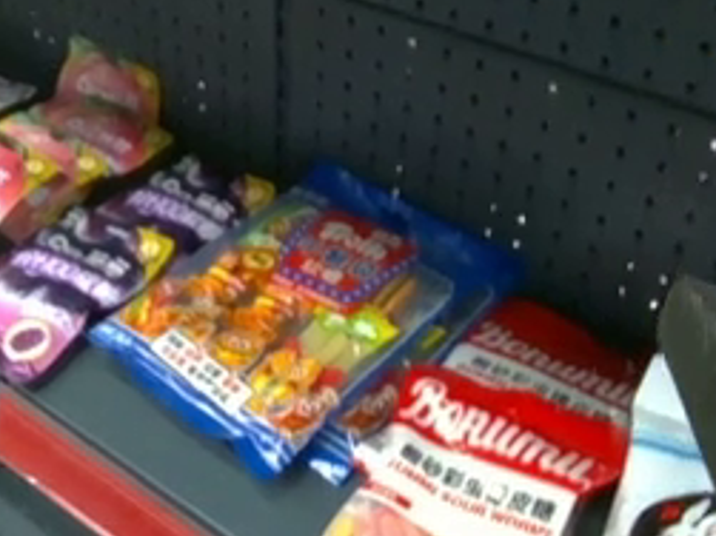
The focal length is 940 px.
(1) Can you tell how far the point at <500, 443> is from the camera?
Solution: about 494mm
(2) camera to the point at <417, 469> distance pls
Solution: about 493mm
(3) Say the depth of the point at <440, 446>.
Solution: about 504mm
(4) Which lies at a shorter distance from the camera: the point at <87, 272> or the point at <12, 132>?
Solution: the point at <87, 272>
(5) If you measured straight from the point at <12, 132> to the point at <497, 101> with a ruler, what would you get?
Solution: about 380mm
